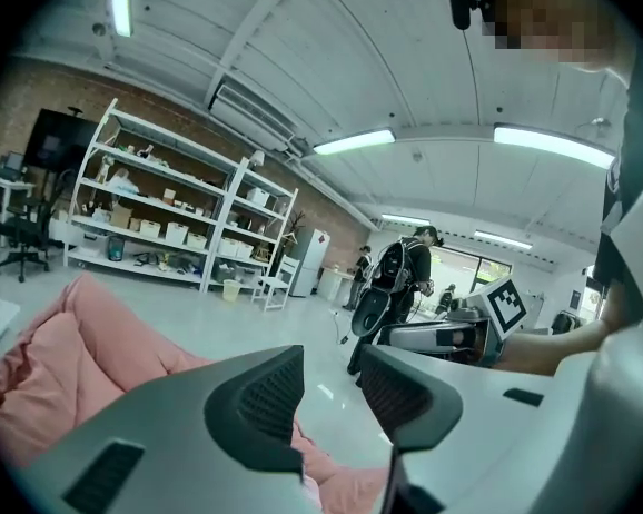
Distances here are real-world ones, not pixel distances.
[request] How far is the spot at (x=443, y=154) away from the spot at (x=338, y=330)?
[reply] About 138.3 inches.
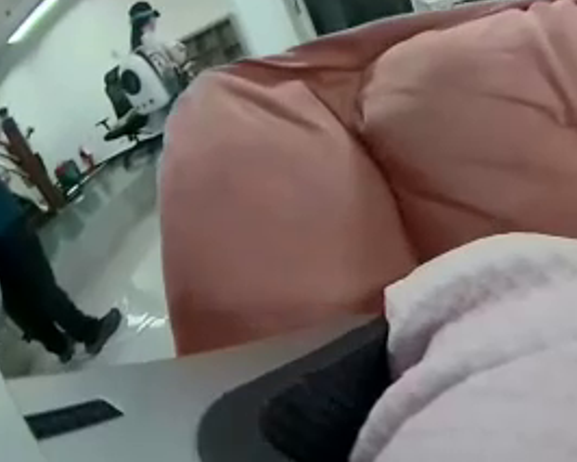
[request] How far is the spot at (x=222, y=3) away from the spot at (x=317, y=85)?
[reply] About 171.5 inches.
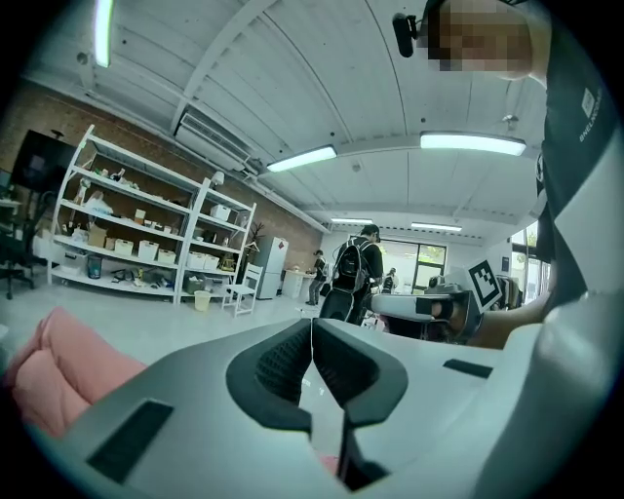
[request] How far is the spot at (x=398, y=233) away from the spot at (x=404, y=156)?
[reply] About 146.5 inches.
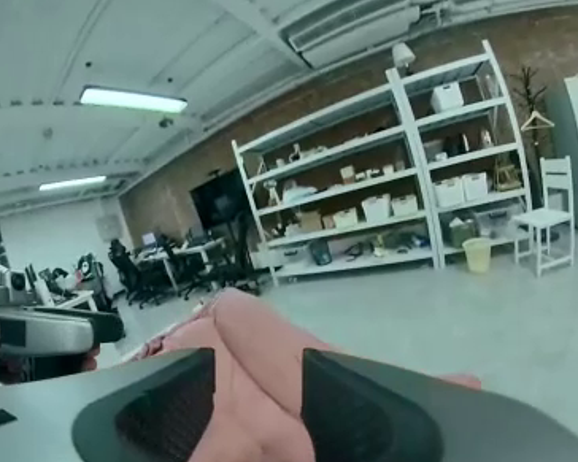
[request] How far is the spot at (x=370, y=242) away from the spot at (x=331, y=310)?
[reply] About 55.0 inches.
